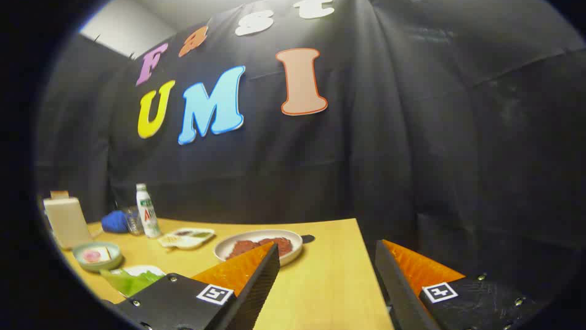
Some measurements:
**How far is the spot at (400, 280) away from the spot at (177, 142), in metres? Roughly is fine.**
about 1.03 m

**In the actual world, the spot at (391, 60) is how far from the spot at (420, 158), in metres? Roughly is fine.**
about 0.40 m

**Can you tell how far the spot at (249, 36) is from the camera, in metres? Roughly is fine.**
about 0.79 m

